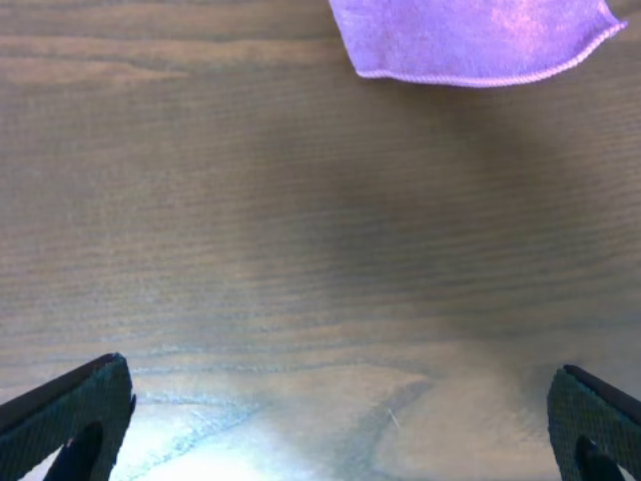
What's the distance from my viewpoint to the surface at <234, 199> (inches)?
about 9.1 inches
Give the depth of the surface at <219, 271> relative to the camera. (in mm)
about 223 millimeters
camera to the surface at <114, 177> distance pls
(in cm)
about 23.3 centimeters
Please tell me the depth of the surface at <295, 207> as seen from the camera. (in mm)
about 230 millimeters
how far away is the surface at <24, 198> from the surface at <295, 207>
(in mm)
about 141 millimeters
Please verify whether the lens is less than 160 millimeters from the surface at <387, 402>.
no
